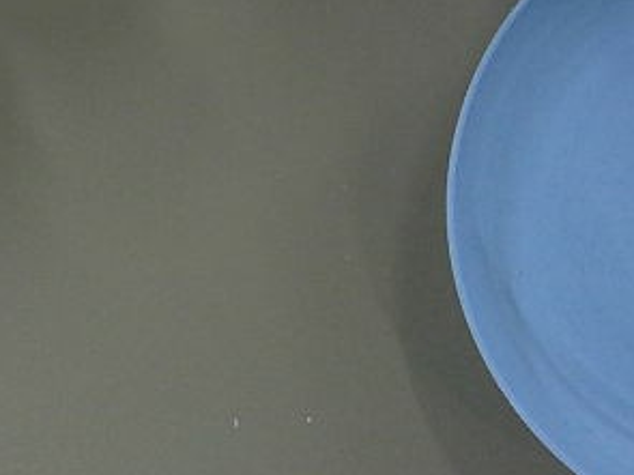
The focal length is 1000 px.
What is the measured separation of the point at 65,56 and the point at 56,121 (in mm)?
25

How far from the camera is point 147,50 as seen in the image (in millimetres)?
368

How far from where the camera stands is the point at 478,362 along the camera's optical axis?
1.212ft

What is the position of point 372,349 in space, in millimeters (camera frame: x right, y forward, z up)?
(20, 369, -41)

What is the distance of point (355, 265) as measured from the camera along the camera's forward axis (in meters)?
0.369

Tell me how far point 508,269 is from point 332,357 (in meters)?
0.071

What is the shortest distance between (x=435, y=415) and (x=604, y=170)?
4.22 inches

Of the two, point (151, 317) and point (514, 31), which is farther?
point (151, 317)

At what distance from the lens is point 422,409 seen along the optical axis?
1.213ft

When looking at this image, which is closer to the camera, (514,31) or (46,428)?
(514,31)

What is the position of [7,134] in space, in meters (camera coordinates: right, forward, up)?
(-0.117, 0.369, 0.039)

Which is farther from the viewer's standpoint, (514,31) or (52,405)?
(52,405)

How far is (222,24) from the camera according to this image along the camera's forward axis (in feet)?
1.207

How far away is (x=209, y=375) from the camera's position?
0.370 m

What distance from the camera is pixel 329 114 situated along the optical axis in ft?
1.208

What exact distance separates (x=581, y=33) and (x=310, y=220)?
11.7cm

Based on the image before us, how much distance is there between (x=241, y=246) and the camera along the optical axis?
0.369 meters

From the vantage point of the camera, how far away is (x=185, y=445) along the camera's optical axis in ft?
1.215

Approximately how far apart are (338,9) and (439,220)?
8.6cm

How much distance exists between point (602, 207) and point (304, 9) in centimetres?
13.0

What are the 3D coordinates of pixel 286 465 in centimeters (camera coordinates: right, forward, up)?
(-1.1, 37.0, -8.3)
